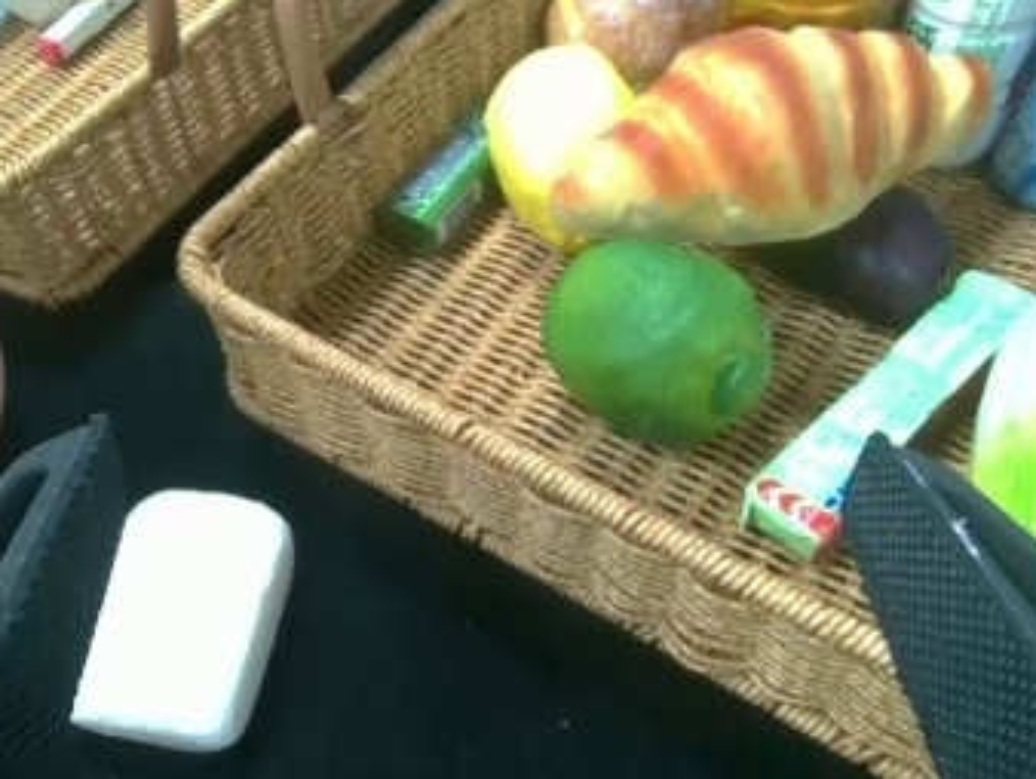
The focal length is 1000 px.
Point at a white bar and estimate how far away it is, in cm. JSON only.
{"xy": [188, 614], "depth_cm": 32.4}
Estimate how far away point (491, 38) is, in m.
0.43
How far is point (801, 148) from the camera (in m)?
0.31
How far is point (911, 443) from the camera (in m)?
0.33
